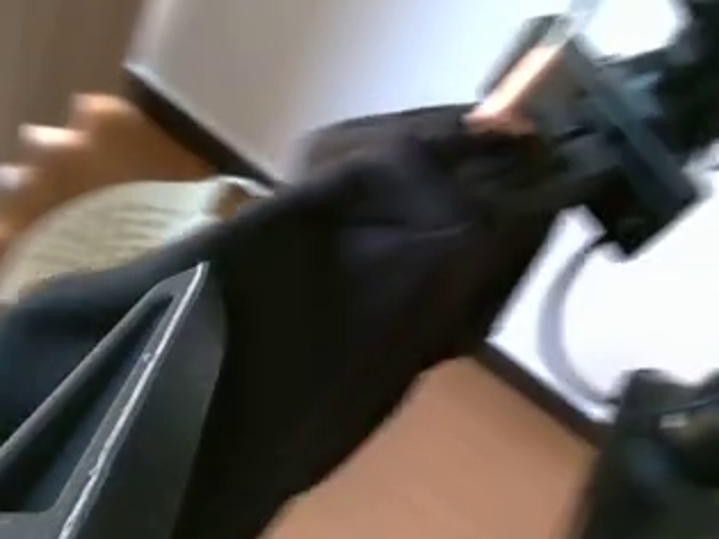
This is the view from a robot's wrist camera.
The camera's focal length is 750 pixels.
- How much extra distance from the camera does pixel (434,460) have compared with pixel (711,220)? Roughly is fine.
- 22 centimeters
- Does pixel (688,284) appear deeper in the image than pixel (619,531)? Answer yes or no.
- yes
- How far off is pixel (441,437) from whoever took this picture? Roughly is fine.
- 160 centimeters
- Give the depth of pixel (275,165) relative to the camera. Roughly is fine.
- 171 centimeters
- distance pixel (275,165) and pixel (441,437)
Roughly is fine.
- 71 centimeters
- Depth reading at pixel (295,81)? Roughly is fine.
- 156 centimeters
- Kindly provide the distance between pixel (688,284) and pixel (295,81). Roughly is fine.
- 89 centimeters
